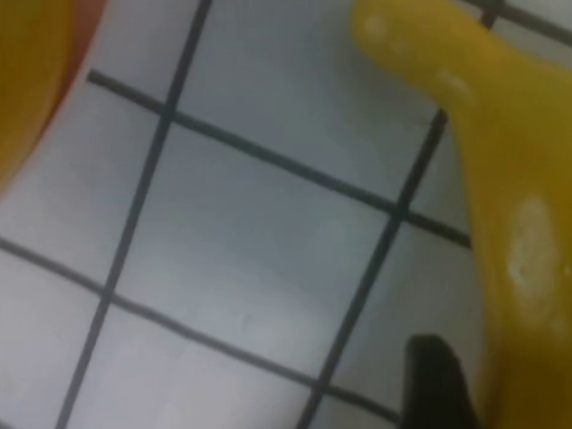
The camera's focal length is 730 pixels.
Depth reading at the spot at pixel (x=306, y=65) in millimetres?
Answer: 153 millimetres
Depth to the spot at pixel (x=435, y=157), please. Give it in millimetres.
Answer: 154 millimetres
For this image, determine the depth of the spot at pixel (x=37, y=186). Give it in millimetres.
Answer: 169 millimetres
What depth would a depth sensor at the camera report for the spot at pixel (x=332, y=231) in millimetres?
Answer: 161 millimetres
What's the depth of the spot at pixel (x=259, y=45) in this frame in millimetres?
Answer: 153 millimetres
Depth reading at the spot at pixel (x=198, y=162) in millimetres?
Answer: 162 millimetres
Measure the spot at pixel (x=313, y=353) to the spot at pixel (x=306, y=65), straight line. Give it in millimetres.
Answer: 65 millimetres
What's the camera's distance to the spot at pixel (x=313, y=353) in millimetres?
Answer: 168 millimetres
